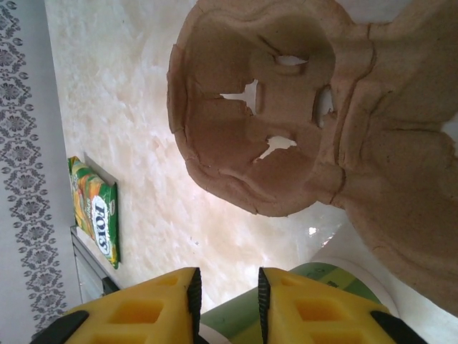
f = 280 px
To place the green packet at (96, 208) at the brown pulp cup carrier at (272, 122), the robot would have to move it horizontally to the right in the image.
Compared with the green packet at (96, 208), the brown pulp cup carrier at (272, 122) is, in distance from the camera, closer.
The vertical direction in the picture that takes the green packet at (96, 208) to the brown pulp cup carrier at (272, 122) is up.
